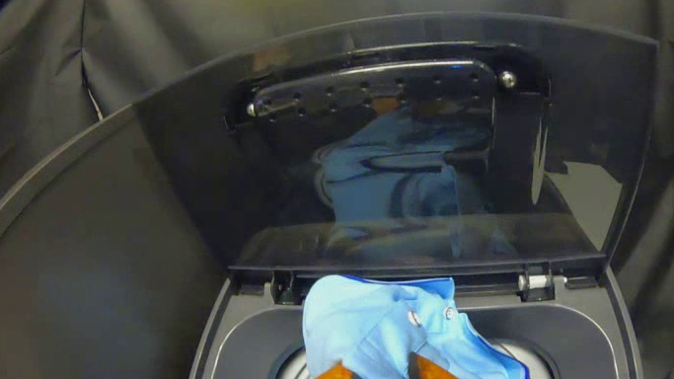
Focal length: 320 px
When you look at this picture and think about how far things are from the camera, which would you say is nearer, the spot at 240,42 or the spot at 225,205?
The spot at 225,205.
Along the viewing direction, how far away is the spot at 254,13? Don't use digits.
Sixty-eight centimetres.
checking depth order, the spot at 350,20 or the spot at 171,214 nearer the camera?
The spot at 171,214.
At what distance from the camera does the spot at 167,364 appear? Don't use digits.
Twenty-six centimetres.
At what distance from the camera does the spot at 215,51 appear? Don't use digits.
Seventy-four centimetres.
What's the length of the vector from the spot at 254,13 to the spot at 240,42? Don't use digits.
Ten centimetres.
